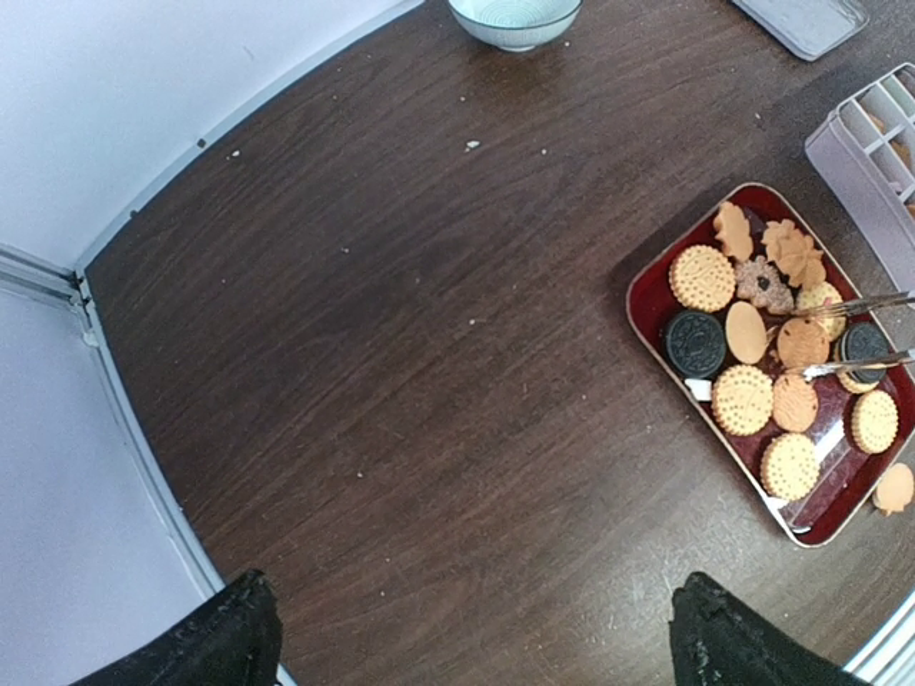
1. Looking at the image, how far left or right of the fingertips is the brown cookie at (x=802, y=343), in mm? Reply in plain English.
Roughly 235 millimetres right for the brown cookie at (x=802, y=343).
2. Find the left/right offset of the red tray at (x=811, y=520) relative to the tips of the gripper. Give it in mm. Reply in plain English.
Maybe 248 millimetres right.
3. What is the forward (approach-axis) distance from the jaw tips to the brown cookie at (x=802, y=343), in mm? Reply in plain English.
The brown cookie at (x=802, y=343): 206 millimetres.
